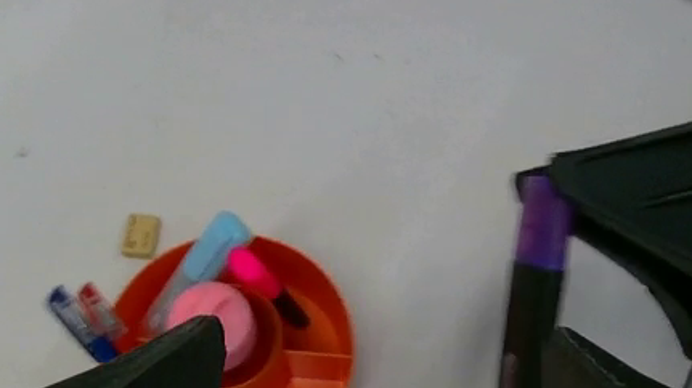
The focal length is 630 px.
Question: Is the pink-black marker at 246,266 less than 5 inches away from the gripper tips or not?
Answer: No

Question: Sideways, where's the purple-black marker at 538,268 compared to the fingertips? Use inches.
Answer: Right 2.1 inches

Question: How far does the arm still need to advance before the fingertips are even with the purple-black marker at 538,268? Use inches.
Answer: 2.3 inches

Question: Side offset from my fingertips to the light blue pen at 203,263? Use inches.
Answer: Left 4.4 inches

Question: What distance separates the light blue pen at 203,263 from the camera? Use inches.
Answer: 14.3 inches

